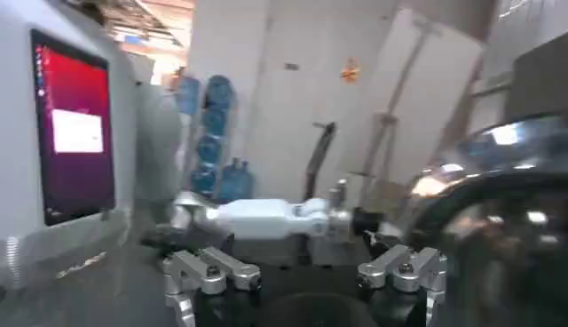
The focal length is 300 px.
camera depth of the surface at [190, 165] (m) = 3.3
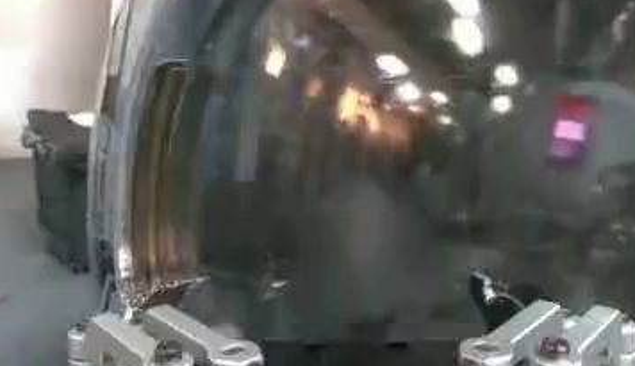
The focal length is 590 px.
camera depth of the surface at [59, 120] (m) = 1.7
